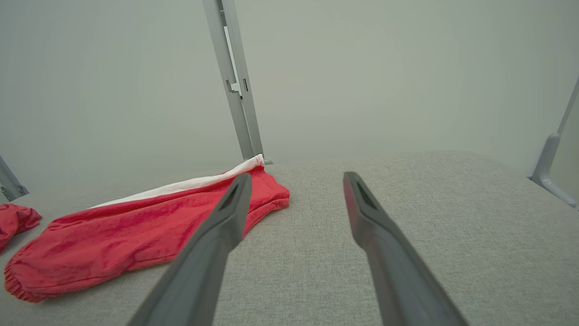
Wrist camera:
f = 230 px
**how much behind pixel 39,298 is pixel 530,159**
50.2cm

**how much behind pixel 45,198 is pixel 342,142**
26.6cm

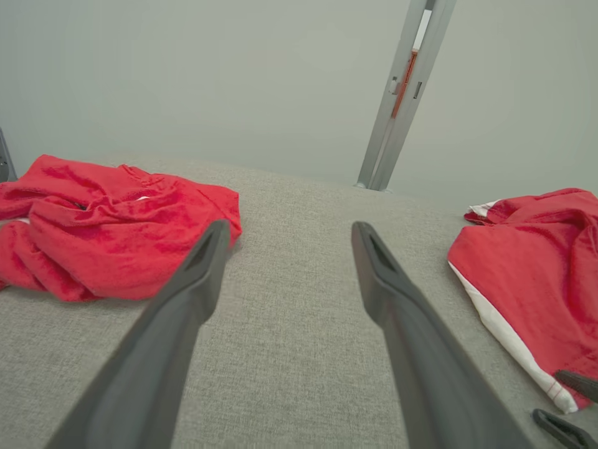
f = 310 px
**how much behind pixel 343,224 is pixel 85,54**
27.8cm

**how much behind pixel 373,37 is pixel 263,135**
11.3cm

